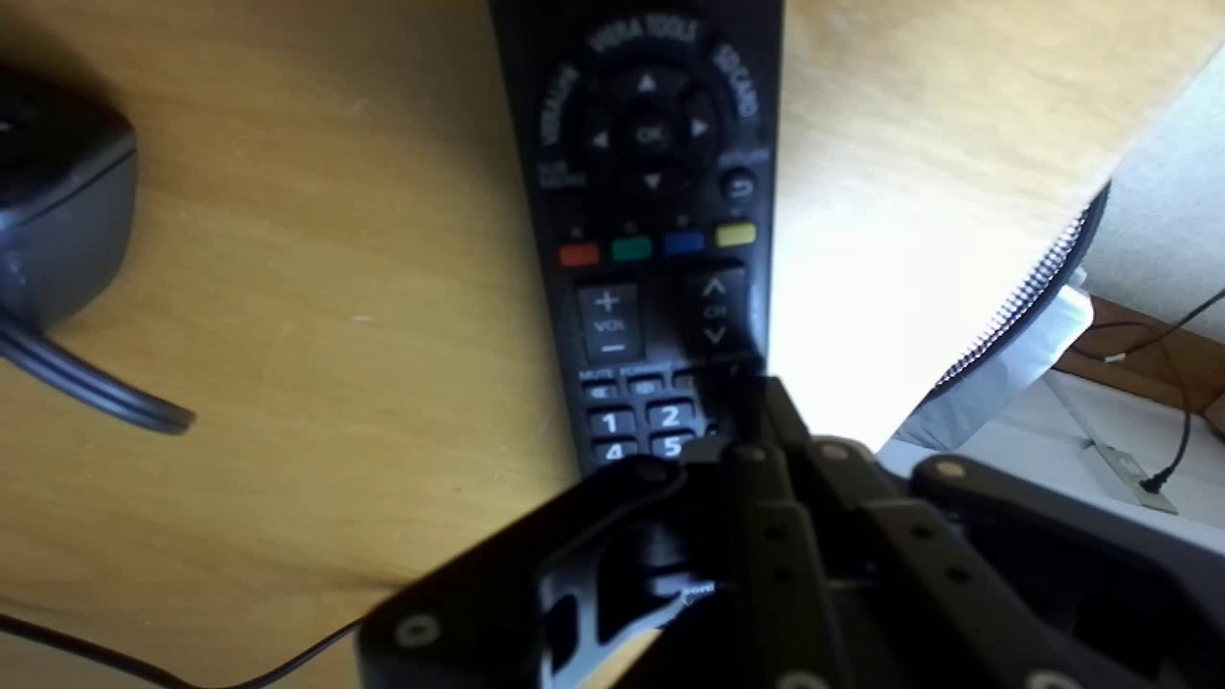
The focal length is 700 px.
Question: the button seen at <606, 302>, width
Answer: About 1.3 centimeters

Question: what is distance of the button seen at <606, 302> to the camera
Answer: About 15.6 centimeters

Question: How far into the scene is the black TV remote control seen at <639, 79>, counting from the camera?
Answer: About 12.7 centimeters

